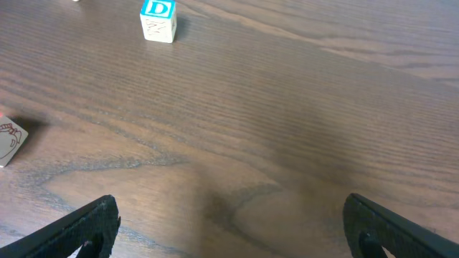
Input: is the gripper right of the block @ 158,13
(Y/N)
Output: Y
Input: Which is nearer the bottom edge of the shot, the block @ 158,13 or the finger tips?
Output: the finger tips
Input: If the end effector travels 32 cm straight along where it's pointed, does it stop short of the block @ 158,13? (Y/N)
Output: N
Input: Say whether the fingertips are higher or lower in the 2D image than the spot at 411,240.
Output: higher
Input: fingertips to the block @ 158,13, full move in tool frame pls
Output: left by 6.7 cm; up by 7.9 cm; forward by 17.7 cm
